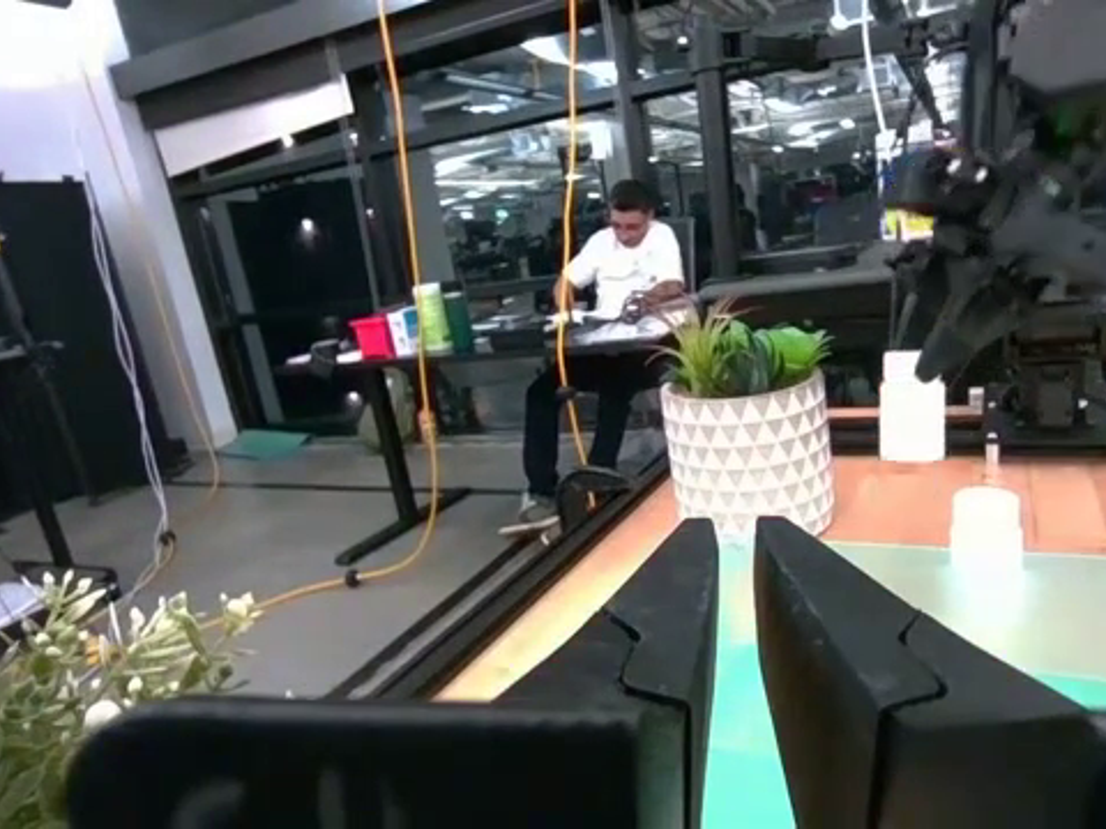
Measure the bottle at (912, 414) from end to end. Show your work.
Real size: about 7.0 cm
Opposite edges: (912, 353), (912, 461)
Size in the image = 461 - 353 = 108 px
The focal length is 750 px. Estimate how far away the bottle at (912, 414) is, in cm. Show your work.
Distance from the camera = focal length * real size / size in the image = 750 * 7.0 / 108 = 48.6 cm
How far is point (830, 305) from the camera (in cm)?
107.5
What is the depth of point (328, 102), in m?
3.659
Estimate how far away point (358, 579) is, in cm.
259.3
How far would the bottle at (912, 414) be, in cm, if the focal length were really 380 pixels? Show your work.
Distance from the camera = focal length * real size / size in the image = 380 * 7.0 / 108 = 24.6 cm
